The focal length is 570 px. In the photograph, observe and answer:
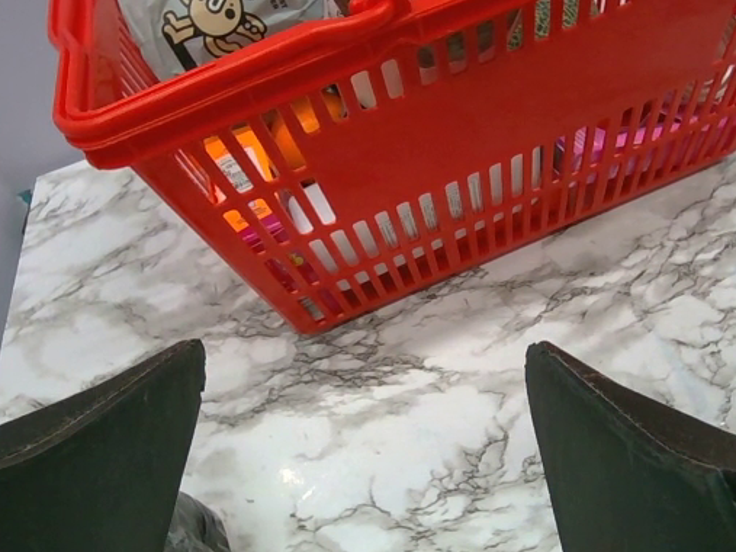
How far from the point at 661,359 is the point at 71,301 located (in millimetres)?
503

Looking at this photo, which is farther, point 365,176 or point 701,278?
point 701,278

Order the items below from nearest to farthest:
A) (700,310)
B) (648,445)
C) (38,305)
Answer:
1. (648,445)
2. (700,310)
3. (38,305)

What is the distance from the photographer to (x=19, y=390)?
0.492 m

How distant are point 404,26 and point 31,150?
58.8 centimetres

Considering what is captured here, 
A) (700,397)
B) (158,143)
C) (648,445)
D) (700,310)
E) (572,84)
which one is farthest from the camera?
(700,310)

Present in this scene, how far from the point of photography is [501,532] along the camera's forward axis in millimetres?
327

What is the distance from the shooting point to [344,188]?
0.326m

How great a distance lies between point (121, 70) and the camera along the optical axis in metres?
0.332

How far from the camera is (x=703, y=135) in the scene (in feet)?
1.329

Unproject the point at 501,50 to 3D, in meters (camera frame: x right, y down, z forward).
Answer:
(0.067, -0.114, 0.284)

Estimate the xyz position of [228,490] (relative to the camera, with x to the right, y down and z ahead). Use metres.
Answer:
(-0.095, 0.146, 0.388)

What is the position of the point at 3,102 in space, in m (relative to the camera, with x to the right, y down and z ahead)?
(-0.392, -0.187, 0.622)

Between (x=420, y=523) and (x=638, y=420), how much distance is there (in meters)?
0.284

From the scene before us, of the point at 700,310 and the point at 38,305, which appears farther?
the point at 38,305

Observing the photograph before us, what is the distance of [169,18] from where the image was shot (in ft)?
1.251

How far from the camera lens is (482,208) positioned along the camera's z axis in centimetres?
38.6

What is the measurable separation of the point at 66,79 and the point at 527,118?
0.242m

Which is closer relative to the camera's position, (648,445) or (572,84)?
(648,445)

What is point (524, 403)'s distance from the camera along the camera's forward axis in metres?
0.370

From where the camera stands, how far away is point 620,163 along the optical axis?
39.5 cm

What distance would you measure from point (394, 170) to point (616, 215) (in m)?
0.214

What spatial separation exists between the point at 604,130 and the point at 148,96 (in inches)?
10.92
